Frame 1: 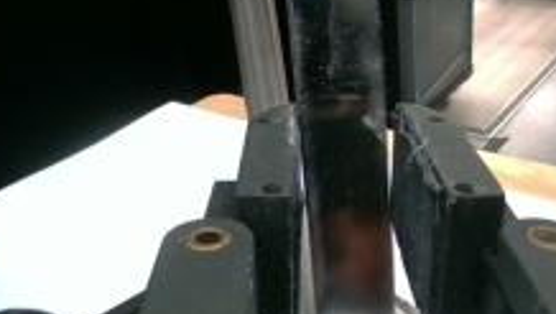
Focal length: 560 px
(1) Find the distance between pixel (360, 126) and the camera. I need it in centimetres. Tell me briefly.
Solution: The distance from the camera to pixel (360, 126) is 9.5 cm.
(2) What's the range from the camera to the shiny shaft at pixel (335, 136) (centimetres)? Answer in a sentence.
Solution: The estimated depth of the shiny shaft at pixel (335, 136) from the camera is 9.5 cm.
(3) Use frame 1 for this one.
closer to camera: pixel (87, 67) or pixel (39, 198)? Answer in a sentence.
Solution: When pixel (87, 67) and pixel (39, 198) are compared by distance to the camera, the closer is pixel (39, 198).
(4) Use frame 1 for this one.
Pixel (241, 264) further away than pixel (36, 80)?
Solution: No.
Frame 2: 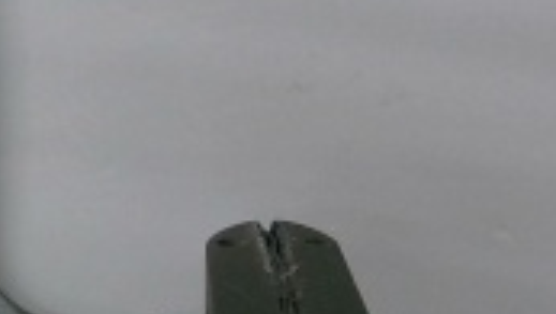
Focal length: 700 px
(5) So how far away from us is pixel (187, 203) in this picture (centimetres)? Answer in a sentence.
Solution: From where the picture was taken, pixel (187, 203) is about 14.0 cm away.
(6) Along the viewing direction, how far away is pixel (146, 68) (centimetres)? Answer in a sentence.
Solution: Relative to the camera, pixel (146, 68) sits at a depth of 15.5 cm.
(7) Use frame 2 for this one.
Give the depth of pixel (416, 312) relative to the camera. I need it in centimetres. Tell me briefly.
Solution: The camera sees pixel (416, 312) at a depth of 12.9 cm.
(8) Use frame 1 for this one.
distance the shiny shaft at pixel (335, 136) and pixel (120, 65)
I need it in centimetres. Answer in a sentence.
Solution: Pixel (120, 65) lies at a distance from the shiny shaft at pixel (335, 136) of about 131.3 cm.
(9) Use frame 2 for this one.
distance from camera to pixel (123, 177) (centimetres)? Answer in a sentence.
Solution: Seen from the camera, pixel (123, 177) lies at a depth of 14.2 cm.
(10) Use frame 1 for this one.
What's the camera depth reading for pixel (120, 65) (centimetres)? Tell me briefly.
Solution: The depth at pixel (120, 65) is 133.2 cm.
